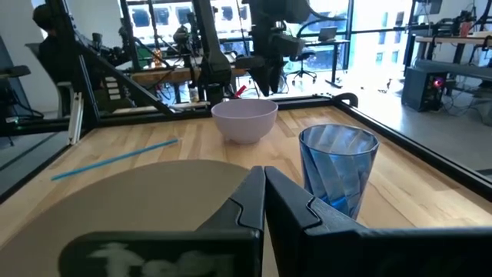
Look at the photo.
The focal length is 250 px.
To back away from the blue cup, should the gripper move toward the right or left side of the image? left
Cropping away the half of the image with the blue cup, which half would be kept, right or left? left
